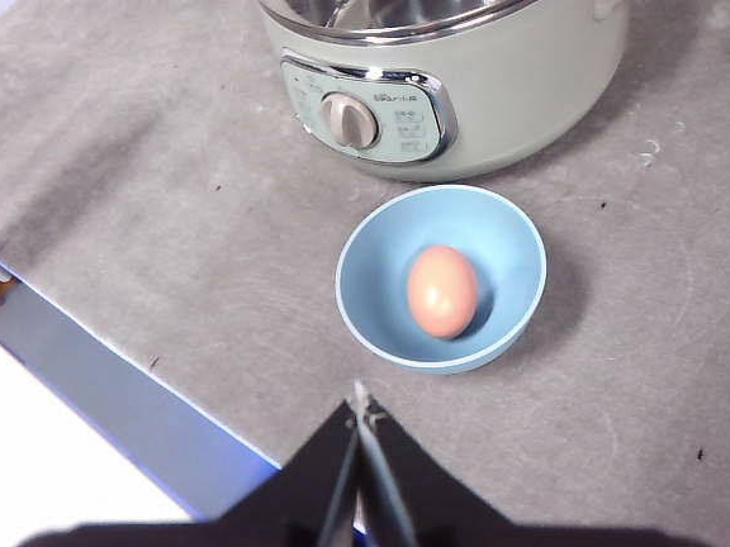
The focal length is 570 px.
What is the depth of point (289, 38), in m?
0.352
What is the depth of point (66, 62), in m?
0.635
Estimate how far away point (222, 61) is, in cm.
56.3
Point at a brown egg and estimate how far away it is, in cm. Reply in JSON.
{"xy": [440, 289], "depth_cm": 34.0}
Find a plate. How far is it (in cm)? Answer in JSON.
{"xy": [383, 318], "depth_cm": 36.0}
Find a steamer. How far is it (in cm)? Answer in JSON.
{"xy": [453, 89], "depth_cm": 32.8}
